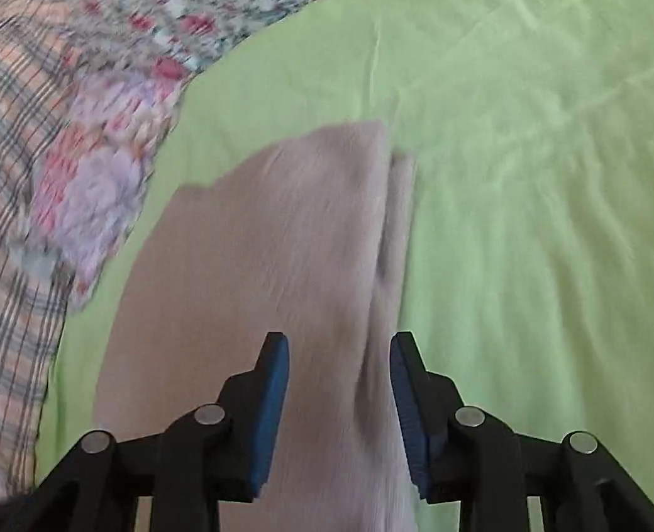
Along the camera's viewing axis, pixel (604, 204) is 0.144 metres out.
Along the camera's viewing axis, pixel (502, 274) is 0.165 metres out.
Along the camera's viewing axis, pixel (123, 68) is 0.551 metres out.
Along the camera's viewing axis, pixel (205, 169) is 0.427 metres out.
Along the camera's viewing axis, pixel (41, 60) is 0.476 metres out.
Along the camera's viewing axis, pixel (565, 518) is 0.053 metres out.
